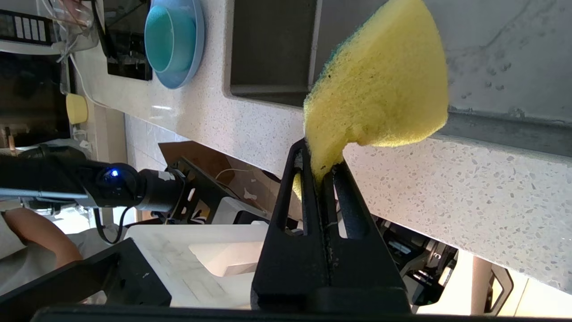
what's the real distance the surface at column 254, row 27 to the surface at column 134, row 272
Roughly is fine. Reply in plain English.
Taking depth into account, the surface at column 254, row 27 and the surface at column 134, row 272 are 44 centimeters apart.
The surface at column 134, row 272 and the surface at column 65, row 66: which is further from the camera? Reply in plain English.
Comparing the surface at column 65, row 66 and the surface at column 134, row 272, the more distant object is the surface at column 65, row 66.
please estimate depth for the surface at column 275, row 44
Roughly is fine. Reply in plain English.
The distance from the camera to the surface at column 275, row 44 is 56 centimeters.
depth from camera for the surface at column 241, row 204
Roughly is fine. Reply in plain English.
Relative to the camera, the surface at column 241, row 204 sits at a depth of 54 centimeters.
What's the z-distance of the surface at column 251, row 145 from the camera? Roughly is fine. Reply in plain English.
The surface at column 251, row 145 appears at a camera distance of 45 centimeters.
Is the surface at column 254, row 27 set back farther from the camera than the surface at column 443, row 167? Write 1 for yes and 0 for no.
1
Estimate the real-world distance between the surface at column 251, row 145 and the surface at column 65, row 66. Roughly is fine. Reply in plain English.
Going straight from the surface at column 251, row 145 to the surface at column 65, row 66 covers 97 centimeters.
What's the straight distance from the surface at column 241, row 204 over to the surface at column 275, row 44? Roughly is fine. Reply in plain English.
Taking depth into account, the surface at column 241, row 204 and the surface at column 275, row 44 are 32 centimeters apart.
